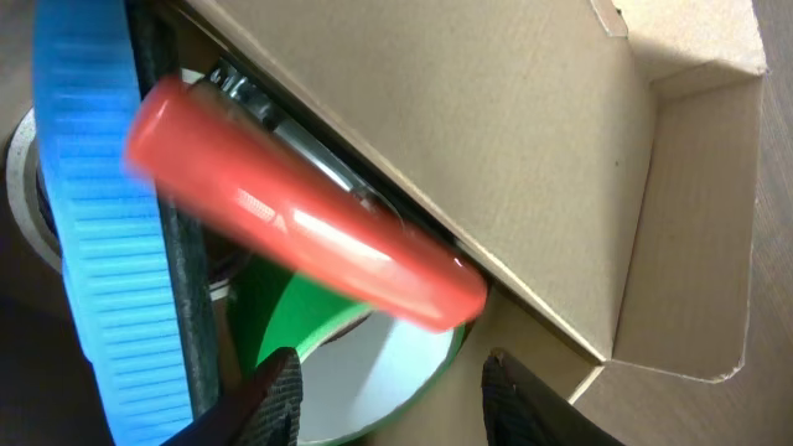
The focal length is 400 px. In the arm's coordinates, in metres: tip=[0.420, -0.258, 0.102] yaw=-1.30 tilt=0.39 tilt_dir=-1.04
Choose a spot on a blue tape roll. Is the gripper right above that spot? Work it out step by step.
Blue tape roll: pixel (87, 93)
Where the gripper would land: (357, 302)
Error right in the image ≈ -0.055 m
Error up in the image ≈ 0.061 m
Image right, in the arm's axes = (cos(yaw), sin(yaw)) = (cos(-1.30), sin(-1.30)) = (0.267, -0.964)
Image up, in the arm's axes = (-sin(yaw), cos(yaw)) = (0.964, 0.267)
Move = error right × image right + error up × image up = -0.055 × (0.267, -0.964) + 0.061 × (0.964, 0.267) = (0.044, 0.069) m
Target = tip + move = (0.420, -0.258) + (0.044, 0.069) = (0.464, -0.189) m
Length of the move = √(0.044² + 0.069²) = 0.082 m
Lined up (within 0.02 m)? 0.082 ≥ 0.02, so no
